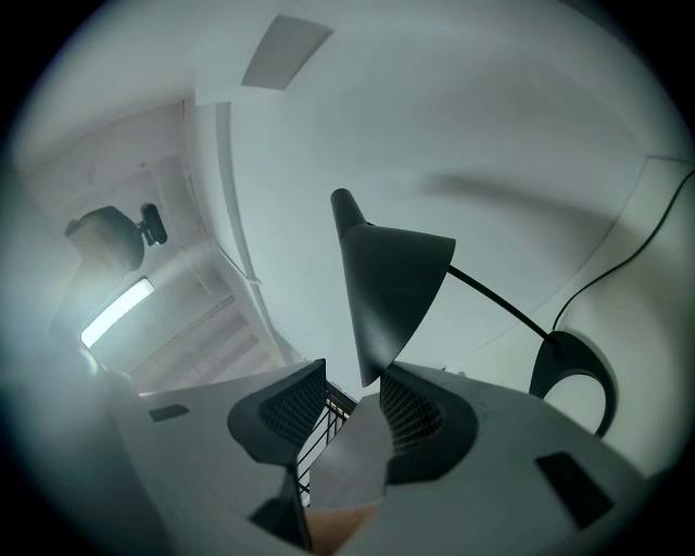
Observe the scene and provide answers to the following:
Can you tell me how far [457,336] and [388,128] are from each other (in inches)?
21.28

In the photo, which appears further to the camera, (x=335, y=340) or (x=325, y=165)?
(x=335, y=340)

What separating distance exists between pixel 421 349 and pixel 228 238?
132.1 centimetres

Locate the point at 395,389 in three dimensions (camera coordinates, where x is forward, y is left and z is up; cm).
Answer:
(8.2, -2.4, -6.4)

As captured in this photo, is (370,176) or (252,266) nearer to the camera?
(370,176)

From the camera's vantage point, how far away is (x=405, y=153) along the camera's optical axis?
0.26 meters

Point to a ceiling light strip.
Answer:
(114, 310)

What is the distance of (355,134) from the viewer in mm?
287

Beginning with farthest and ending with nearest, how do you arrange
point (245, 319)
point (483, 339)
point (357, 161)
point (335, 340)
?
point (245, 319)
point (335, 340)
point (483, 339)
point (357, 161)

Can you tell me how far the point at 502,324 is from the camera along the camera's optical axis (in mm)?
317

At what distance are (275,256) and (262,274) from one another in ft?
1.19

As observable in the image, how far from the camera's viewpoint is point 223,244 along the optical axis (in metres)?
1.19

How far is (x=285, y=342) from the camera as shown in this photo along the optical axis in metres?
2.25

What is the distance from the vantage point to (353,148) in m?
0.31

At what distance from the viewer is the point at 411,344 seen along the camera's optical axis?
1.792 ft

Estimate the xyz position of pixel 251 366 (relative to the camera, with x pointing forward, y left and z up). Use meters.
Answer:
(3.573, 2.677, -2.310)

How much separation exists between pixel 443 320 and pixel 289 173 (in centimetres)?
64.4

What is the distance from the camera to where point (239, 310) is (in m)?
2.67
